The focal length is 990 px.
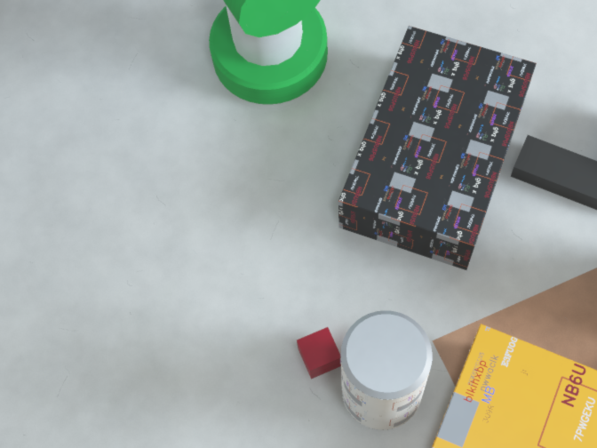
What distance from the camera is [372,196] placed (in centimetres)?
82.8

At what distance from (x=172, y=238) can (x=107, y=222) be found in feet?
0.21

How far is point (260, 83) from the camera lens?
2.968ft

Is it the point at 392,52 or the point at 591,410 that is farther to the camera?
the point at 392,52

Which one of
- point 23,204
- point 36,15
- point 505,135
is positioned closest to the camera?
point 505,135

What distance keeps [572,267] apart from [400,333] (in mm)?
221

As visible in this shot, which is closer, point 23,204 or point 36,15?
point 23,204

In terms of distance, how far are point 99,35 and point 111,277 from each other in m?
0.25

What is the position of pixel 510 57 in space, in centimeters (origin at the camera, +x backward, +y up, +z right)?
(-87.3, 14.7, 18.7)

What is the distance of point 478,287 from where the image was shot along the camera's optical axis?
85.7cm

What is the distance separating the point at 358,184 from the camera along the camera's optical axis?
0.83 metres

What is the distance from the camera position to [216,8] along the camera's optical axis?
0.98 metres

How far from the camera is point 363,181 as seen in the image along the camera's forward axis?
0.83 m

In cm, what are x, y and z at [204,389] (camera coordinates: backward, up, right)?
(-83.4, -13.9, -7.9)

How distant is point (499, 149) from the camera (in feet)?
2.75

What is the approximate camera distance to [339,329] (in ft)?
2.78

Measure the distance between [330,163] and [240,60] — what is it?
126 mm

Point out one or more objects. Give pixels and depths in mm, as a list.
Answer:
- can (385,369): 709 mm
